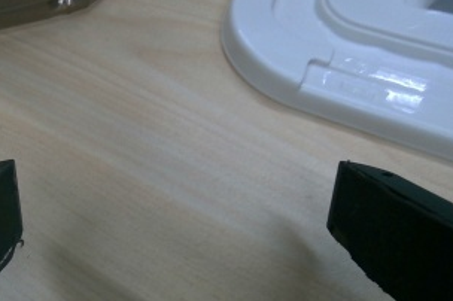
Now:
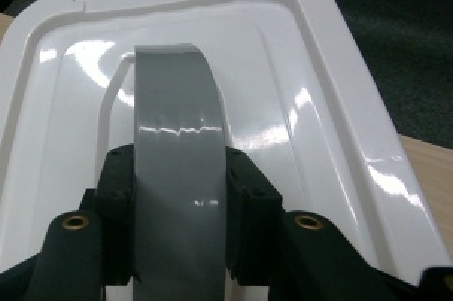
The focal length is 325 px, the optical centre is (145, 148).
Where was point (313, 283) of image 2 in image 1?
on the gripper
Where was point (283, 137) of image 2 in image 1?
out of view
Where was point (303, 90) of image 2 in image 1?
out of view
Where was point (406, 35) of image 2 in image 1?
out of view
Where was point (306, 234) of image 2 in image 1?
on the gripper
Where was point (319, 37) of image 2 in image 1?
out of view
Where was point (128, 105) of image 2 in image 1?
out of view
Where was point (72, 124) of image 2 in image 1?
out of view
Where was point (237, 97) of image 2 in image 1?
out of view
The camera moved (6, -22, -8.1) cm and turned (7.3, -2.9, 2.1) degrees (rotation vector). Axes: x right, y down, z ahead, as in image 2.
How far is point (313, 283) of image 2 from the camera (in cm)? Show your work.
Match in image 1: it moves with the camera, so can't triangulate
Depth by eye ≈ 5.2 cm
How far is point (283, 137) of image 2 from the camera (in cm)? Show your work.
Match in image 1: out of view, so can't triangulate
Depth by eye ≈ 11.6 cm
